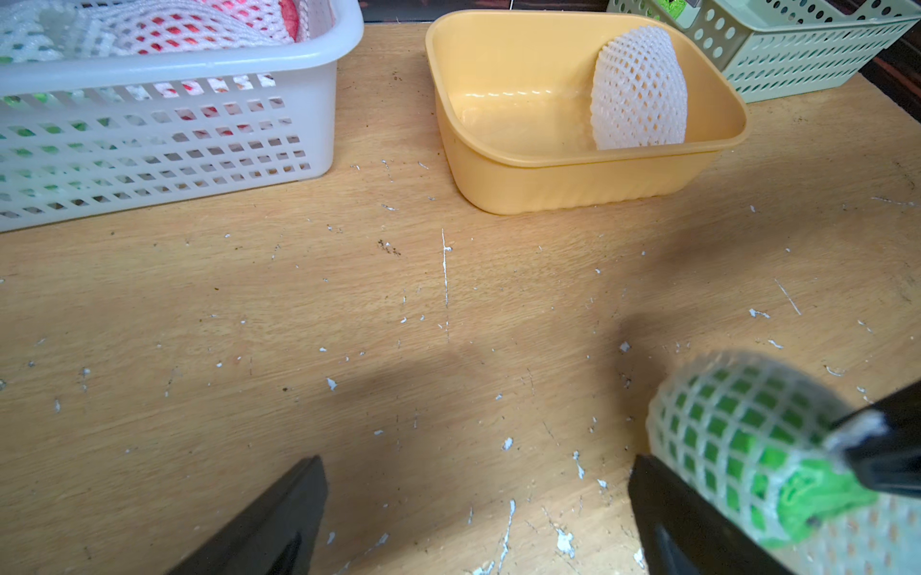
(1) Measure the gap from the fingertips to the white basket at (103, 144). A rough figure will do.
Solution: about 23 centimetres
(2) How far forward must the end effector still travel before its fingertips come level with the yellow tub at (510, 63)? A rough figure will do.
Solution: about 28 centimetres
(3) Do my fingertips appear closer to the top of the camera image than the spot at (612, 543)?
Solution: yes
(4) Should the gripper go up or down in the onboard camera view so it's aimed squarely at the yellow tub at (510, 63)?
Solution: up
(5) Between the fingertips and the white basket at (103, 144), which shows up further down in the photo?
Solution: the fingertips
